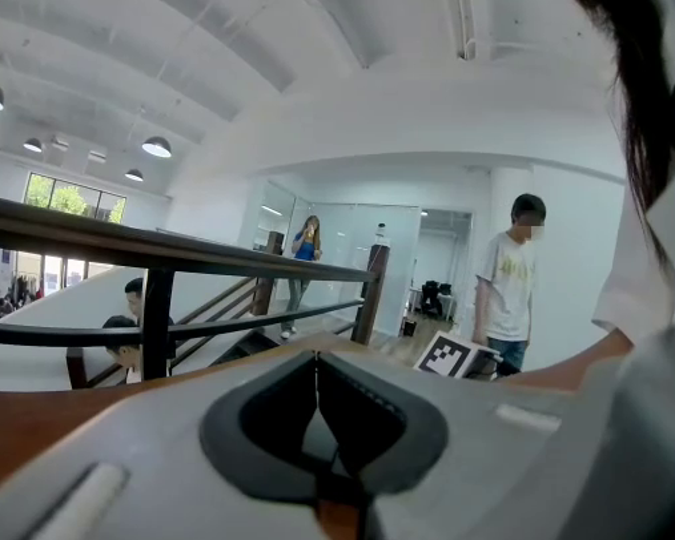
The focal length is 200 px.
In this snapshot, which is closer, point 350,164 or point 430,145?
point 430,145

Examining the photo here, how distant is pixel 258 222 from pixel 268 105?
75.19 inches

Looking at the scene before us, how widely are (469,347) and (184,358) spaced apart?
2144mm

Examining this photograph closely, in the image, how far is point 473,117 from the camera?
1372 millimetres

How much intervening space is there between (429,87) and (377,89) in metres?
0.56

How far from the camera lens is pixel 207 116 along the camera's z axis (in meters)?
2.60

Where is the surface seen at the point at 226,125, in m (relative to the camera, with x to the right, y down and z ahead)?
(-1.988, -2.647, 2.827)

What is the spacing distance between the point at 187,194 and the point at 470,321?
5500mm

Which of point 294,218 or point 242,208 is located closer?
point 242,208

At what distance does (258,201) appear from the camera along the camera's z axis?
9.916 ft

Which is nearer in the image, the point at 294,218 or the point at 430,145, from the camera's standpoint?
the point at 430,145

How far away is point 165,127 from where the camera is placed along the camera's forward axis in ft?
7.98

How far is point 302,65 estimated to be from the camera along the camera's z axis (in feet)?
6.25

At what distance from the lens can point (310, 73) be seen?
203.9 centimetres

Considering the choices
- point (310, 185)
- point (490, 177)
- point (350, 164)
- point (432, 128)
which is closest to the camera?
point (432, 128)

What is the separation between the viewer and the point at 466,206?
9.416 ft

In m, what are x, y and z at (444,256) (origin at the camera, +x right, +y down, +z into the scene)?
(2.436, -0.290, 4.393)

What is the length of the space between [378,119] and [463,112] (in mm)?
830

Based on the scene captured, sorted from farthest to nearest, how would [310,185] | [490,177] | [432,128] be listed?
[310,185]
[490,177]
[432,128]

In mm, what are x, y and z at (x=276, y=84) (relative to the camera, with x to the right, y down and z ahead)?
(-826, -2674, 2134)

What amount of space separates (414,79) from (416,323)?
3683 millimetres

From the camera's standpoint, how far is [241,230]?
9.446 feet

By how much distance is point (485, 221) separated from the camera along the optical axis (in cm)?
276.5
